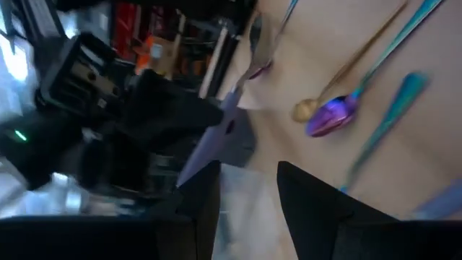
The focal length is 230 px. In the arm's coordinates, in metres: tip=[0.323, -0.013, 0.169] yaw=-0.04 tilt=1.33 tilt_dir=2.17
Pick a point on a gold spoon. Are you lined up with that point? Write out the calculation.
Gold spoon: pixel (305, 107)
Where the gripper would land if it went straight down: right of the picture
Offset right in the picture ≈ -0.109 m
Offset up in the picture ≈ 0.157 m
Picture right, in the arm's axes = (cos(yaw), sin(yaw)) = (cos(-0.04), sin(-0.04)) = (0.999, -0.040)
Picture up, in the arm's axes = (-sin(yaw), cos(yaw)) = (0.040, 0.999)
Move = offset right × picture right + offset up × picture up = -0.109 × (0.999, -0.040) + 0.157 × (0.040, 0.999) = (-0.103, 0.161) m
New position = tip + move = (0.323, -0.013) + (-0.103, 0.161) = (0.220, 0.148) m
Distance to move = √((-0.103)² + 0.161²) = 0.191 m
Lined up (within 0.02 m)? 0.191 ≥ 0.02, so no
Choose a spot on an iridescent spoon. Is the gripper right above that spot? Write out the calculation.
Iridescent spoon: pixel (414, 82)
Where the gripper would land if it went straight down: right of the picture
Offset right in the picture ≈ 0.009 m (measured parallel to the ground, though from here the point appears left of the landing spot)
Offset up in the picture ≈ 0.108 m
Picture right, in the arm's axes = (cos(yaw), sin(yaw)) = (cos(-0.04), sin(-0.04)) = (0.999, -0.040)
Picture up, in the arm's axes = (-sin(yaw), cos(yaw)) = (0.040, 0.999)
Move = offset right × picture right + offset up × picture up = 0.009 × (0.999, -0.040) + 0.108 × (0.040, 0.999) = (0.013, 0.108) m
New position = tip + move = (0.323, -0.013) + (0.013, 0.108) = (0.336, 0.095) m
Distance to move = √(0.013² + 0.108²) = 0.109 m
Lined up (within 0.02 m)? 0.109 ≥ 0.02, so no
